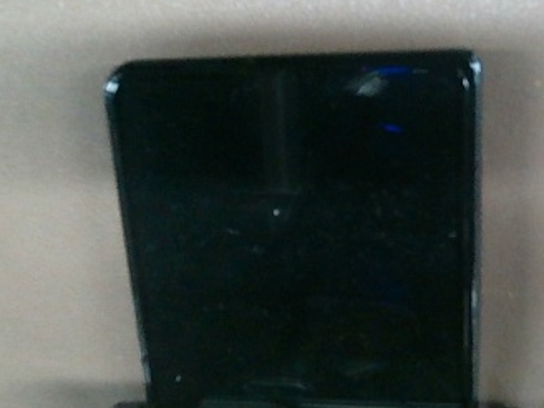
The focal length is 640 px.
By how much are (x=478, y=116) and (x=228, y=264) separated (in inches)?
2.15

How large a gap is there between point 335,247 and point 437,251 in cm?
1.9

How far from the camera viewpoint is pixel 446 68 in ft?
0.351

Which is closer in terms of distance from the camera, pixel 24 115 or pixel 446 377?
pixel 446 377

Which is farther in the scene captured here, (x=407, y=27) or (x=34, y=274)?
(x=34, y=274)

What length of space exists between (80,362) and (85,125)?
0.191 feet

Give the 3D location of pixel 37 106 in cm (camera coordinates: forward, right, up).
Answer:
(14.5, -4.9, 2.1)

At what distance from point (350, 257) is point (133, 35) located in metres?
0.064

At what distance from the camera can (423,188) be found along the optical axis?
0.113m

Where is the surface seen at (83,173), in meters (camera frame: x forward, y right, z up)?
(0.147, -0.040, 0.007)

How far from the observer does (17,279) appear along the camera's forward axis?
0.159 meters

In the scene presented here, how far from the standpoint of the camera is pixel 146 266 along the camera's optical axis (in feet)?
0.428

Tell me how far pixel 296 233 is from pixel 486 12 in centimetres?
5.7

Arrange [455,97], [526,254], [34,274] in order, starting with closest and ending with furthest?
[455,97] < [526,254] < [34,274]

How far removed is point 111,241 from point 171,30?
0.161 ft

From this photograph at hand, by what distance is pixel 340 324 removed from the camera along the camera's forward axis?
124 mm

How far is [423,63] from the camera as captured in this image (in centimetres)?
10.8

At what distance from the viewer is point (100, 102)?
5.58 inches

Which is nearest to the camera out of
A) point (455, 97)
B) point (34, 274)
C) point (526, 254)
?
point (455, 97)

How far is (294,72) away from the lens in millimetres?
113

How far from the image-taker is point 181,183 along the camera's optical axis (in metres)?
0.124

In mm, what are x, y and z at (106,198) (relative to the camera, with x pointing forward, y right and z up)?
(148, -36, 1)

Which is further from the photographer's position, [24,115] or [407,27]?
[24,115]
